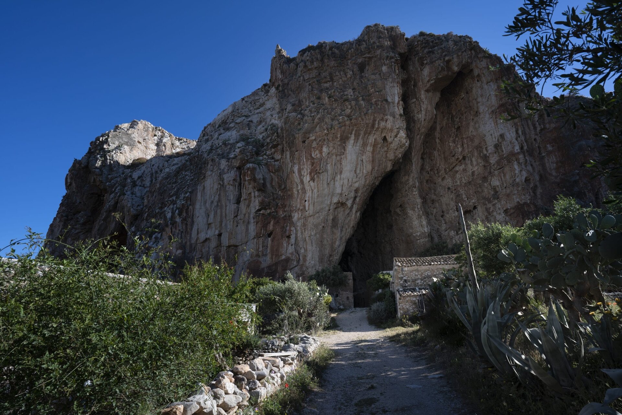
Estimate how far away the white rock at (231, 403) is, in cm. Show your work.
Edge pixels: (236, 394), (224, 410)
Physical span ≈ 25.7 cm
Span in the image = √((236 − 224)² + (410 − 394)²) = 20 px
Focal length ≈ 330 px
Distance from the camera = focal length × physical span / span in the image = 330 × 25.7 / 20 = 424.1 cm
